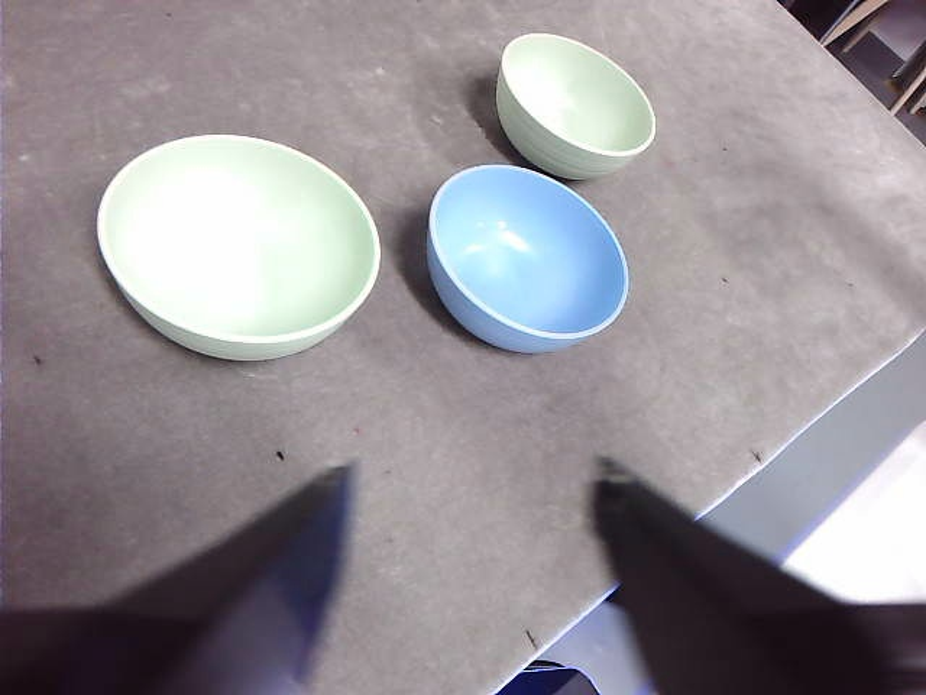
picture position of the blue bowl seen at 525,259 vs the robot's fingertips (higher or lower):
higher
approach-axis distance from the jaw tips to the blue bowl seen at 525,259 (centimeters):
35.6
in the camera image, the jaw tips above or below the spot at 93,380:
below
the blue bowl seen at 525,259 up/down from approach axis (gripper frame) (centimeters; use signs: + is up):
-3.5
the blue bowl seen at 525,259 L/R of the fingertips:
right
